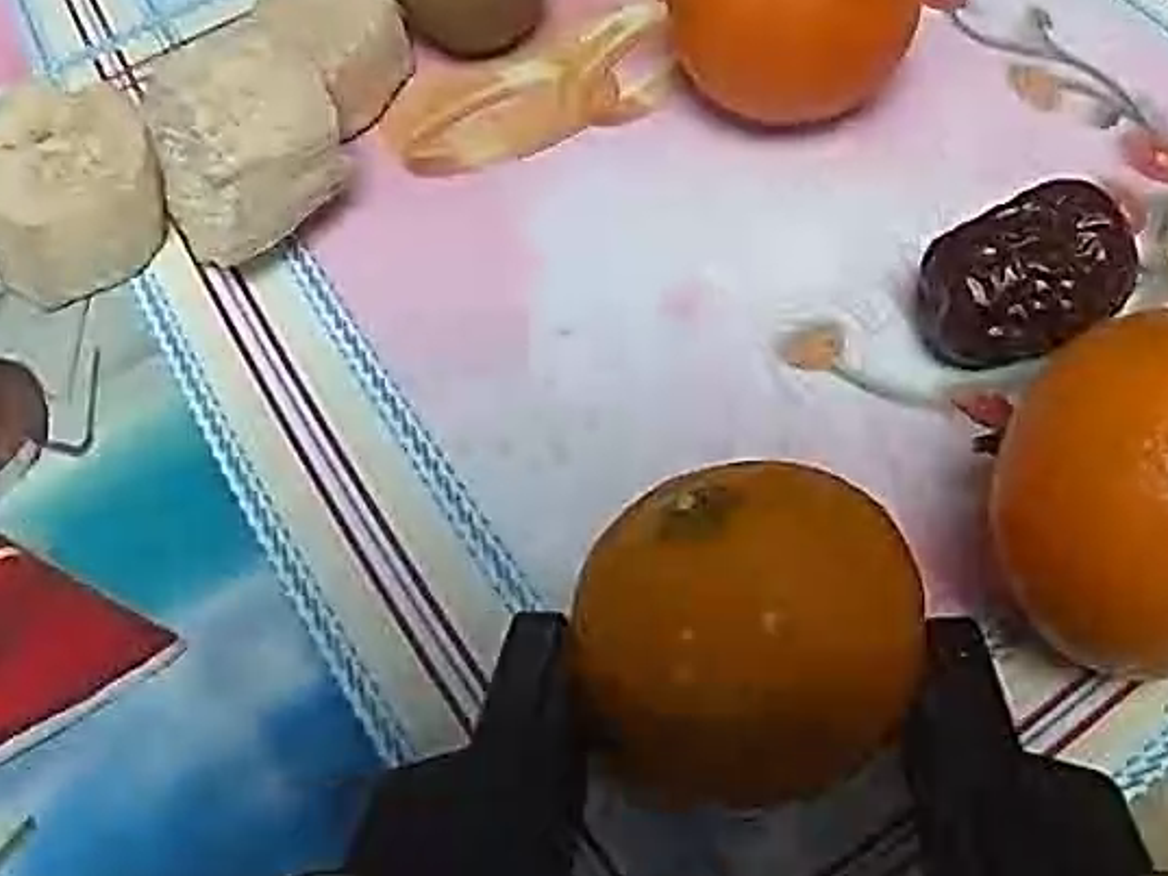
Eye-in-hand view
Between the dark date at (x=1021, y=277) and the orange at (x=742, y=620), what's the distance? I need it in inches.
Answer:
2.1
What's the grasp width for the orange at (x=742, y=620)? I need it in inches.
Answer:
1.1
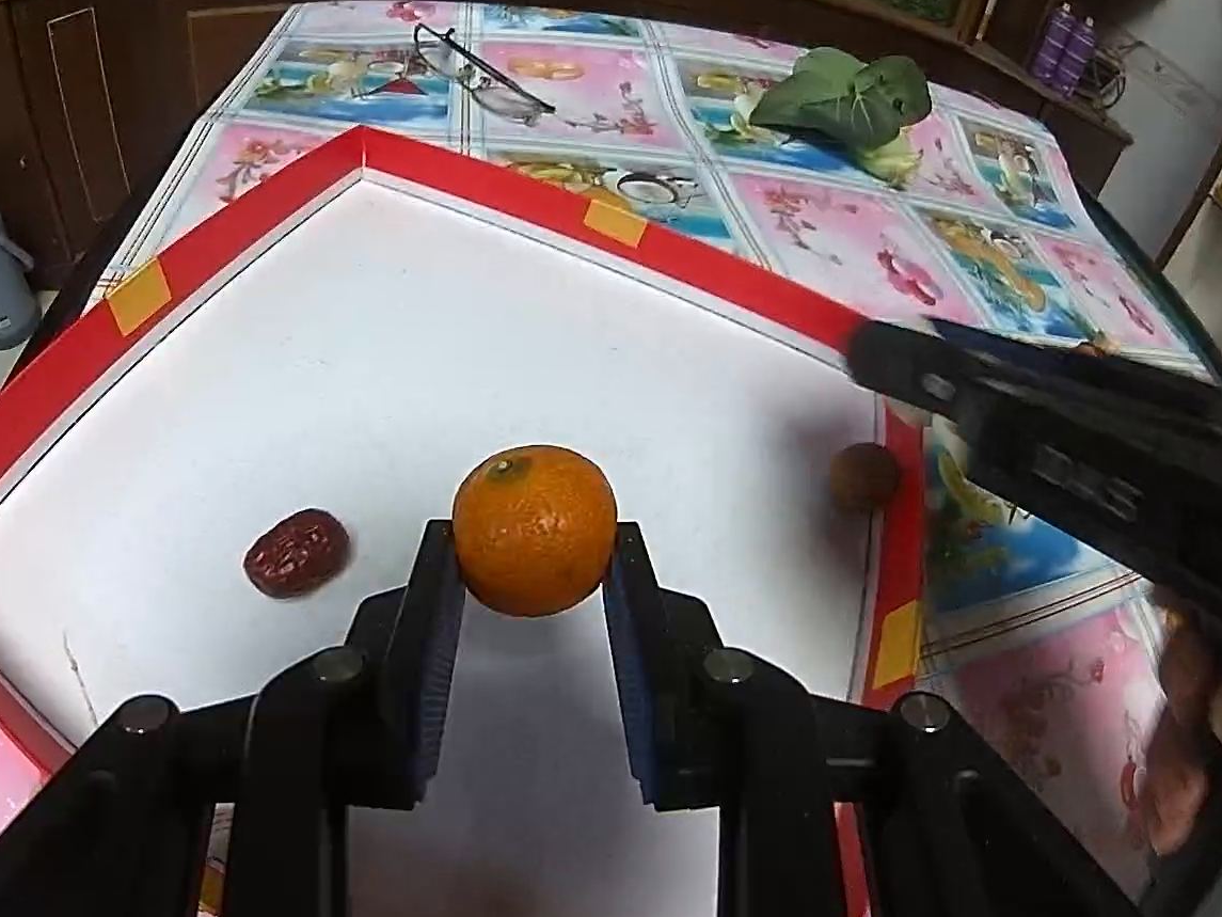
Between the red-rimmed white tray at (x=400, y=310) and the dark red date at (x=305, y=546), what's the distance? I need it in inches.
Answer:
4.0
